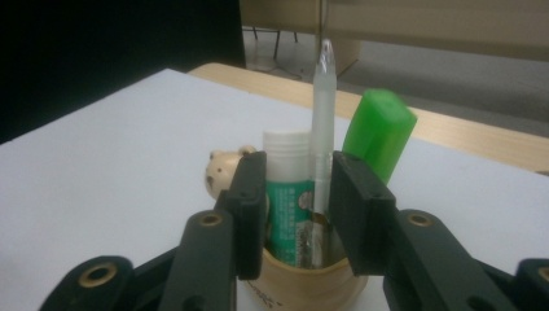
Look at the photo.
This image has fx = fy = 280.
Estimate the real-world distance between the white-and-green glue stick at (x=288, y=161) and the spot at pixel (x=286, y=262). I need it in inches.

1.9 inches.

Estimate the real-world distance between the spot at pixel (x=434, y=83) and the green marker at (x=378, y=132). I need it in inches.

75.6 inches.

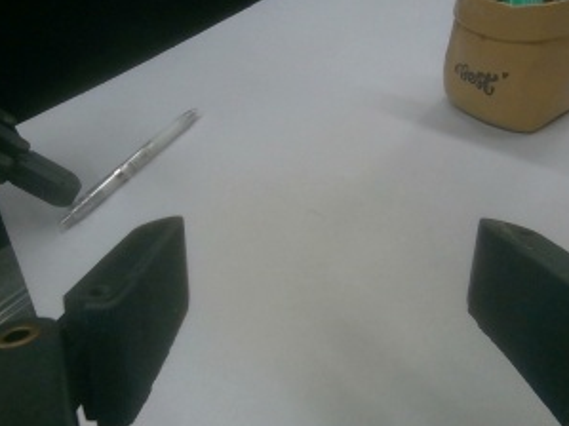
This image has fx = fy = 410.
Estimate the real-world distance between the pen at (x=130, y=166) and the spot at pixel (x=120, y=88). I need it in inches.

6.8 inches.

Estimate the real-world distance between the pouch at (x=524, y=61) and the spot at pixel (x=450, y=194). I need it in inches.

3.2 inches.

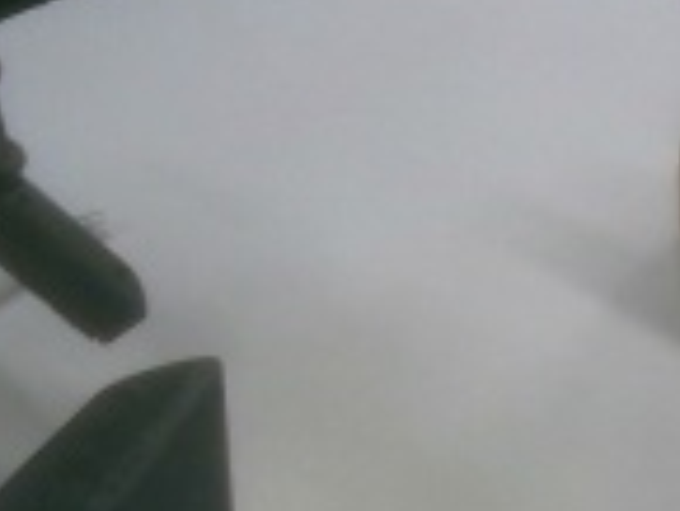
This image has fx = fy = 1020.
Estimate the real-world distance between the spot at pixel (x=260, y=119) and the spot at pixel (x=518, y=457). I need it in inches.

7.8 inches.

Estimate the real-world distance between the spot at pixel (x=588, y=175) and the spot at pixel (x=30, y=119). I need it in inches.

9.0 inches.

